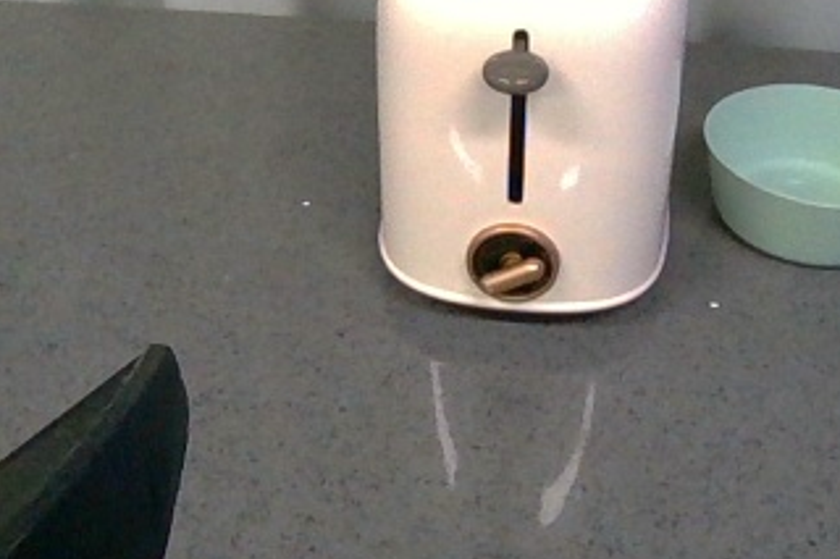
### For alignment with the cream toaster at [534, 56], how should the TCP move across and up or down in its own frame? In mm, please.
Right by 4 millimetres / down by 87 millimetres.

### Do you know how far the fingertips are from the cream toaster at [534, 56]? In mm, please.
290 millimetres.

